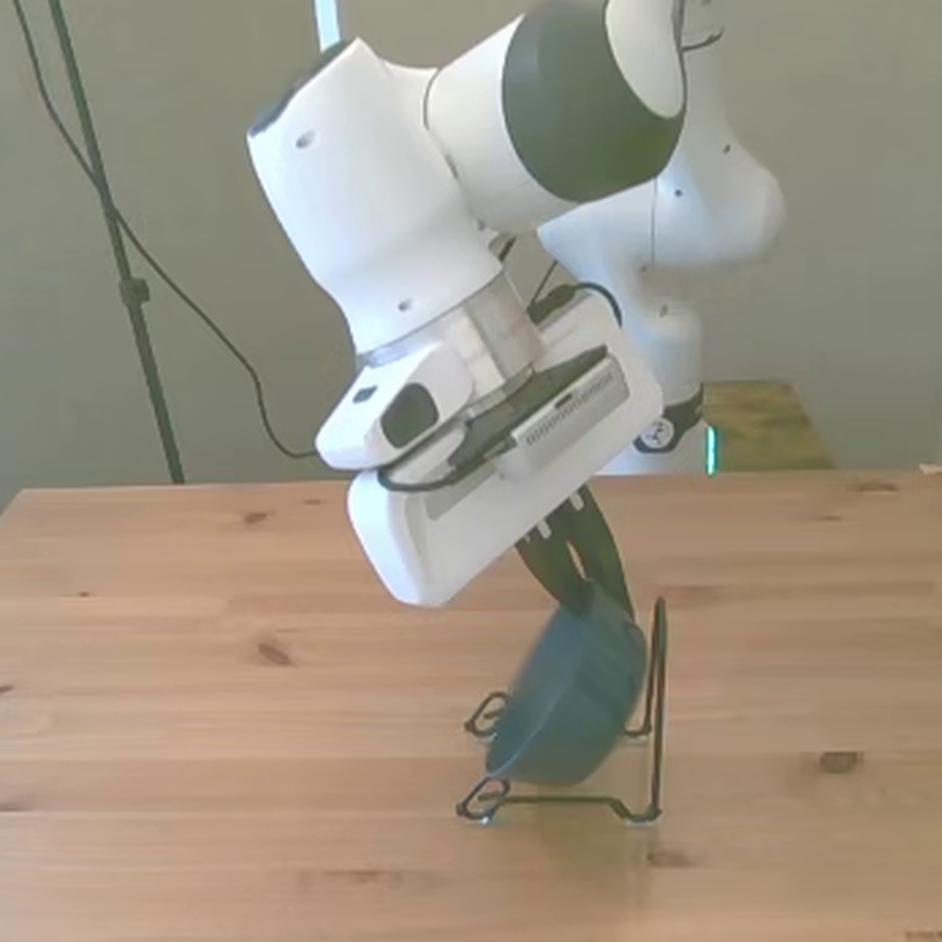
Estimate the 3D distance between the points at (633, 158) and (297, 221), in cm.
16.5
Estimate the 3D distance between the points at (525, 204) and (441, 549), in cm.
18.3
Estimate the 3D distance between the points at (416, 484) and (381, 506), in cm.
2.5
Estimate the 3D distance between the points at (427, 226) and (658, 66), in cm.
13.3
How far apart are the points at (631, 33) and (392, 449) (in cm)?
22.4
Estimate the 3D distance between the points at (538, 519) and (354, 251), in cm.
17.7
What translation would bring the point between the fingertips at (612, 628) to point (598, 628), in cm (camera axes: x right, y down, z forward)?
-0.9, -0.1, -1.4
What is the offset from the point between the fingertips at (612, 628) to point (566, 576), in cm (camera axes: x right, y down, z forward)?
-3.0, -3.2, -3.3
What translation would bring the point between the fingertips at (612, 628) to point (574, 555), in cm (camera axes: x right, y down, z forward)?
-2.5, -4.4, -3.1
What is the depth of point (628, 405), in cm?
61.6
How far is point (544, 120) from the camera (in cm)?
50.0
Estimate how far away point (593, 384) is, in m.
0.603
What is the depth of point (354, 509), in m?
0.555
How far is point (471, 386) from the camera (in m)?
0.536
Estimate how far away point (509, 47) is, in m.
0.514
